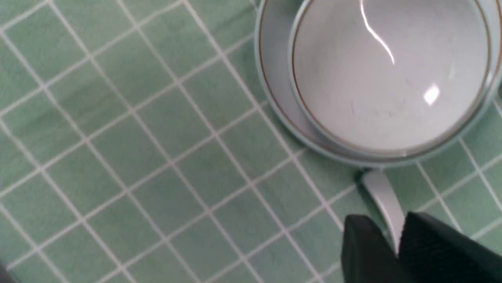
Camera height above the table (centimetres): 26.6
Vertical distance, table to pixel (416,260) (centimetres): 16.4
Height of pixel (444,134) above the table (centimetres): 1.8
